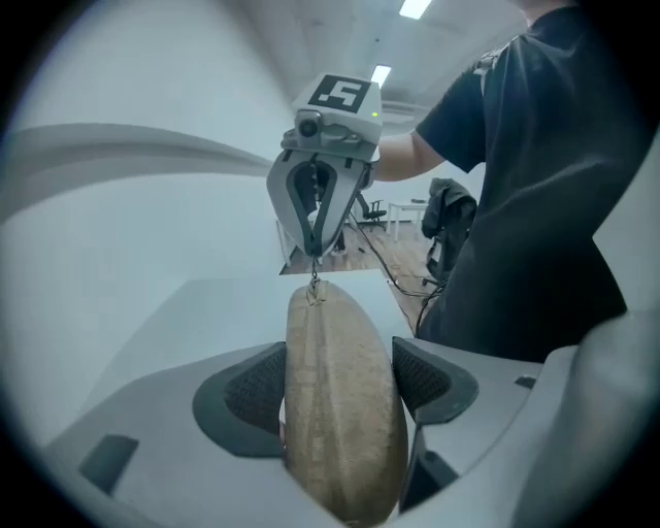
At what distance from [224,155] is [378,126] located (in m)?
1.368

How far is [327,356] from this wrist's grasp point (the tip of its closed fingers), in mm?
39

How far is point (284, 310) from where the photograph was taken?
1.542ft

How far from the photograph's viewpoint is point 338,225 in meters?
0.135

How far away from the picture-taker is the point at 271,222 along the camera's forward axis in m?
1.923

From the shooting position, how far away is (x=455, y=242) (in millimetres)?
965

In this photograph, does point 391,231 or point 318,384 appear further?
point 391,231

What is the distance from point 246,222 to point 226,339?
1.252 meters

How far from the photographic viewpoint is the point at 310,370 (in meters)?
0.071

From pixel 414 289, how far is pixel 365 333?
1.948 m

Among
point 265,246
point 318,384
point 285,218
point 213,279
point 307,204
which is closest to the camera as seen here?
point 318,384

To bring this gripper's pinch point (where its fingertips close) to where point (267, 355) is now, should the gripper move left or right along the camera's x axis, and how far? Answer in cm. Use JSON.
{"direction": "left", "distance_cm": 4.2}

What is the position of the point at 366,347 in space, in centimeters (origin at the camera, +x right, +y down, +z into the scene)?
(1.7, 4.5, 7.7)

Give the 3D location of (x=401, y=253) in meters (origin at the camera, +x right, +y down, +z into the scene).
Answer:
(1.132, -0.187, 2.561)

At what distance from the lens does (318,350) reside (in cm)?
7.7

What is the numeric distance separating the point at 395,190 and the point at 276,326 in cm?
402.2

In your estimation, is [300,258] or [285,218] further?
[300,258]

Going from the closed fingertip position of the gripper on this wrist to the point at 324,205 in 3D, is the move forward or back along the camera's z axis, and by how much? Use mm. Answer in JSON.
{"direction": "forward", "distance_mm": 28}

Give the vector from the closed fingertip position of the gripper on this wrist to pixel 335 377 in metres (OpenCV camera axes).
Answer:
(-0.008, 0.001, -0.045)

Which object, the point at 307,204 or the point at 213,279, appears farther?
the point at 213,279

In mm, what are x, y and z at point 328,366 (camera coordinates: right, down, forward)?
(-4, 51, 69)

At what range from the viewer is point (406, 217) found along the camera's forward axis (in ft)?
12.956

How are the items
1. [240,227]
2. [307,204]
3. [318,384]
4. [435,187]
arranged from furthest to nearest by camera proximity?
[240,227], [435,187], [307,204], [318,384]

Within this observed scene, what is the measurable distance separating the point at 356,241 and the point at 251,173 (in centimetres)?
226.6

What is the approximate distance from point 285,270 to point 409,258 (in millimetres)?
2015

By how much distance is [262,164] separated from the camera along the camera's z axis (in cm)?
152.3

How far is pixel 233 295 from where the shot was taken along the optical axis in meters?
0.547
